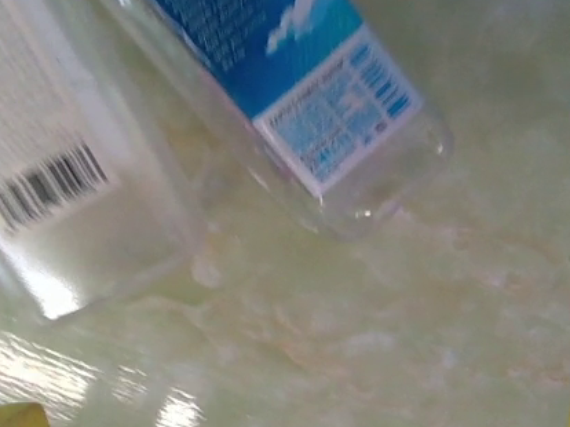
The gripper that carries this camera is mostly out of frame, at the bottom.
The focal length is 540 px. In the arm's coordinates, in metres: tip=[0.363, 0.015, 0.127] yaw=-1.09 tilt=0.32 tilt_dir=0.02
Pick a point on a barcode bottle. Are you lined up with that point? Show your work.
Barcode bottle: pixel (4, 142)
Spot straight below the gripper: (259, 265)
Offset right in the image ≈ -0.064 m
Offset up in the image ≈ 0.049 m
Image right, in the arm's axes = (cos(yaw), sin(yaw)) = (cos(-1.09), sin(-1.09)) = (0.462, -0.887)
Image up, in the arm's axes = (-sin(yaw), cos(yaw)) = (0.887, 0.462)
Move = offset right × image right + offset up × image up = -0.064 × (0.462, -0.887) + 0.049 × (0.887, 0.462) = (0.014, 0.079) m
Target = tip + move = (0.363, 0.015) + (0.014, 0.079) = (0.377, 0.094) m
Length of the move = √(0.014² + 0.079²) = 0.080 m
Lined up (within 0.02 m)? 0.080 ≥ 0.02, so no
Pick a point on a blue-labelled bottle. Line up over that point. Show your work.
Blue-labelled bottle: pixel (266, 46)
Spot straight below the gripper: (259, 265)
Offset right in the image ≈ 0.000 m
Offset up in the image ≈ 0.072 m
Image right, in the arm's axes = (cos(yaw), sin(yaw)) = (cos(-1.09), sin(-1.09)) = (0.462, -0.887)
Image up, in the arm's axes = (-sin(yaw), cos(yaw)) = (0.887, 0.462)
Move = offset right × image right + offset up × image up = 0.000 × (0.462, -0.887) + 0.072 × (0.887, 0.462) = (0.064, 0.033) m
Target = tip + move = (0.363, 0.015) + (0.064, 0.033) = (0.427, 0.048) m
Length of the move = √(0.064² + 0.033²) = 0.072 m
Lined up to begin with (within 0.02 m)? 0.072 ≥ 0.02, so no
